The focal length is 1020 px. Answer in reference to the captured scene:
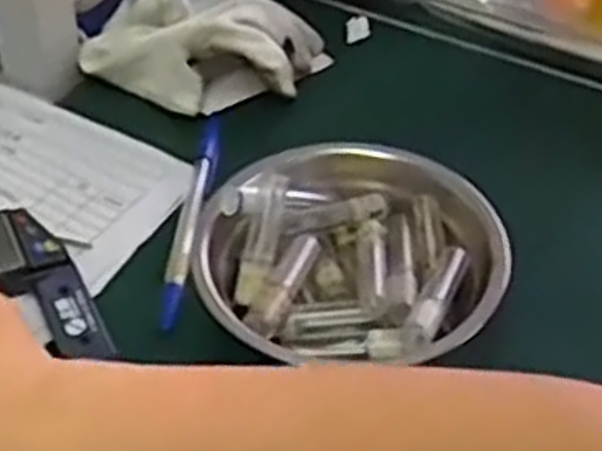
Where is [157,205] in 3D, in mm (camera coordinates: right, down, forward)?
(-70, -10, 510)

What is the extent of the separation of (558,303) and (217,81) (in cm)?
22.6

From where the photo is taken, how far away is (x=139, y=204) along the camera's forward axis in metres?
0.51

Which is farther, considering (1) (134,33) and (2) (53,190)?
(1) (134,33)

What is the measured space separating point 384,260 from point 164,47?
193 mm

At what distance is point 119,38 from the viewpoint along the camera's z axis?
22.35 inches

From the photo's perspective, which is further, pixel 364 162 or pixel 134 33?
pixel 134 33

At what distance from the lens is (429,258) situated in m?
0.45

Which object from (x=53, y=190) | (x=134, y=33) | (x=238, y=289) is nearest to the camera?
(x=238, y=289)

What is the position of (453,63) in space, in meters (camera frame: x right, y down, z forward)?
(0.091, -0.097, 0.600)

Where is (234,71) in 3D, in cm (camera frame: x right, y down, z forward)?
(-3.7, -8.7, 57.7)

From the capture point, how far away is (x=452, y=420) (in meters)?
0.32

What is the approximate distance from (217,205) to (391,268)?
0.261 feet

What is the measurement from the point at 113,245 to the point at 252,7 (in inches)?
7.07

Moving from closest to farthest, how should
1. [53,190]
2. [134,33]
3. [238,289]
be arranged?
[238,289]
[53,190]
[134,33]

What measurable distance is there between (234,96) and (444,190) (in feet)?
0.53

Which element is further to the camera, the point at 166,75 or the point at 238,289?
the point at 166,75

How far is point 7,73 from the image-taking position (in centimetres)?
56.2

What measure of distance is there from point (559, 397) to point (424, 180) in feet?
0.54

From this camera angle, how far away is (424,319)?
0.40m

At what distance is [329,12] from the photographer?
25.15 inches

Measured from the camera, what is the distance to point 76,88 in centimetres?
57.2

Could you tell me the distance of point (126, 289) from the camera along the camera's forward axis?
1.549 ft
